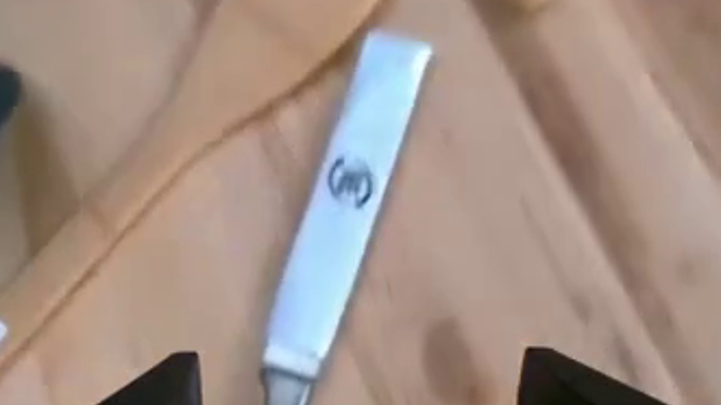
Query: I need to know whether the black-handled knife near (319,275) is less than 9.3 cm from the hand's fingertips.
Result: no
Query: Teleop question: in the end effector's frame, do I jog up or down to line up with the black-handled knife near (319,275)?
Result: down
